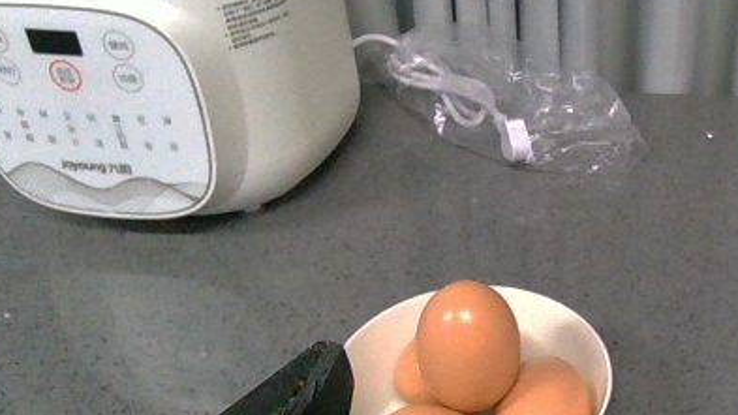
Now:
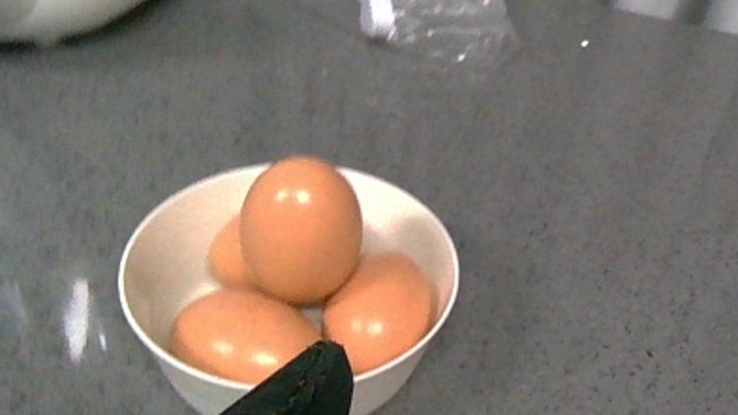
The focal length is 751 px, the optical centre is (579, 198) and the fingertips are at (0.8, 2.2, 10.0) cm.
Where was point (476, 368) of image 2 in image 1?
out of view
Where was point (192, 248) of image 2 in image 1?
[379, 372]
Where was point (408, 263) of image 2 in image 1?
[564, 366]
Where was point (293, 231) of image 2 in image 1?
[461, 348]
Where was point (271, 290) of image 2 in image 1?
[447, 402]
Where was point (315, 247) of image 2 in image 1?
[481, 359]
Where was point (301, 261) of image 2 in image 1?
[470, 374]
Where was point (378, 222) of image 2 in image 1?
[533, 330]
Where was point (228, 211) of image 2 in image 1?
[405, 335]
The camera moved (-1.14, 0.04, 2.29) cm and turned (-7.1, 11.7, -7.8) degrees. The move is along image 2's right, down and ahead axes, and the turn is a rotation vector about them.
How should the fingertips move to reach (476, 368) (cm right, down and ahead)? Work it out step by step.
Same point in image 1: out of view, so can't triangulate
Depth by eye ≈ 31.5 cm
Right of the camera = (x - centre x) · depth / focal length = (476 - 579) · 31.5 / 751 = -4.3 cm
Down from the camera = (y - centre y) · depth / focal length = (368 - 198) · 31.5 / 751 = 7.1 cm
Offset = (right, down, depth) - fingertips = (-4.3, 7.1, 31.5) - (0.8, 2.2, 10.0) = (-5.1, 4.9, 21.5) cm
Is that point where the fingertips would close? no
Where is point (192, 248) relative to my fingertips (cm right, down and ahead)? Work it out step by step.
Same point in image 1: (379, 372)
Lens distortion: small
Without the rotation = (379, 372) rotated by (7.1, -11.7, 7.8) degrees = (191, 245)
Disparity in y = 245 - 248 = -3 px, too small to triangulate
Depth by eye ≈ 29.2 cm
Right of the camera ≈ -15.2 cm
Down from the camera ≈ 2.0 cm
Offset = (right, down, depth) - fingertips = (-15.2, 2.0, 29.2) - (0.8, 2.2, 10.0) = (-16.0, -0.2, 19.2) cm
Is that point where the fingertips would close? no
